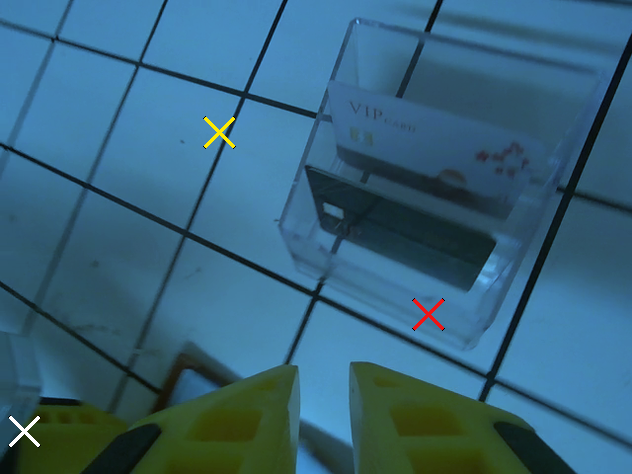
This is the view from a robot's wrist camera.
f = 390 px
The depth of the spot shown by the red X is 204 millimeters.
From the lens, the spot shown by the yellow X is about 262 millimeters away.
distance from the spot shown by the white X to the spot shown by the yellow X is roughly 198 millimeters
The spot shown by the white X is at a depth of 191 millimeters.
